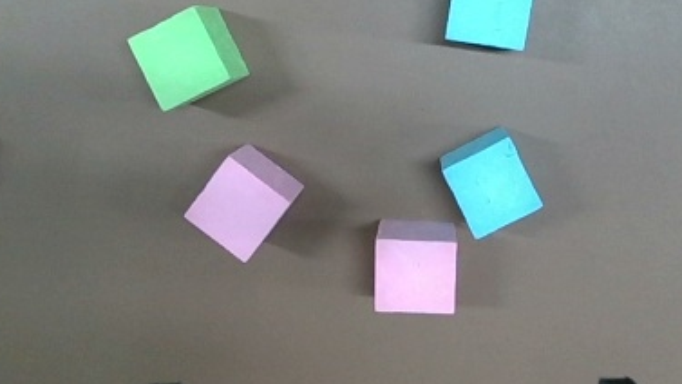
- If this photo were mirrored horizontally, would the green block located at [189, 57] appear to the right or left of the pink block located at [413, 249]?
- right
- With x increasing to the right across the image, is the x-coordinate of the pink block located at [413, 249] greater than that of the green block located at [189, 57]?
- yes
